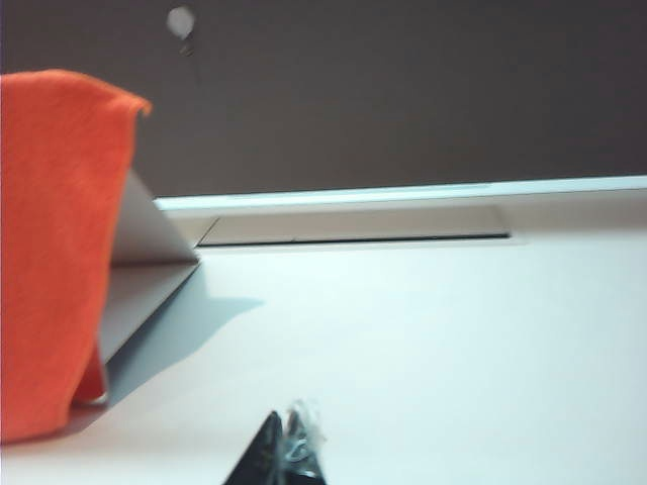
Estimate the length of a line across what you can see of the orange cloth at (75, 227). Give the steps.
True size ≈ 21.3 cm
Edges: (75, 73), (75, 392)
Size in the image = 392 - 73 = 319 px
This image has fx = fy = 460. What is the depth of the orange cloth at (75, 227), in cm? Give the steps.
Distance from the camera = focal length * true size / size in the image = 460 * 21.3 / 319 = 30.7 cm
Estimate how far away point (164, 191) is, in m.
0.674
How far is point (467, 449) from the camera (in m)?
0.277
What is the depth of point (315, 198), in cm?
65.2
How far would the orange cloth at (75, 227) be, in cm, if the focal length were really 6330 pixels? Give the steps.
Distance from the camera = focal length * true size / size in the image = 6330 * 21.3 / 319 = 422.7 cm
